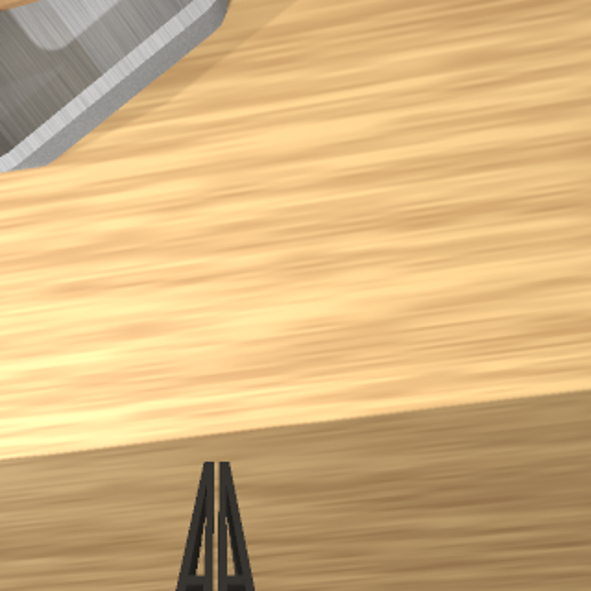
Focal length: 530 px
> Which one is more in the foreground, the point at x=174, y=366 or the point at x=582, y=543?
point at x=174, y=366
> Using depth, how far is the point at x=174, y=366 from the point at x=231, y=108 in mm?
117
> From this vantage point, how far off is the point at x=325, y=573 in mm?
279
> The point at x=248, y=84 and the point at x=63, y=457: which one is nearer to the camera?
point at x=248, y=84
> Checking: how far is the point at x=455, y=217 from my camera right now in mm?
231
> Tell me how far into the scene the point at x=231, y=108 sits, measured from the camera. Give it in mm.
209
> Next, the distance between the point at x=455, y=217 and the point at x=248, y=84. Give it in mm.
102
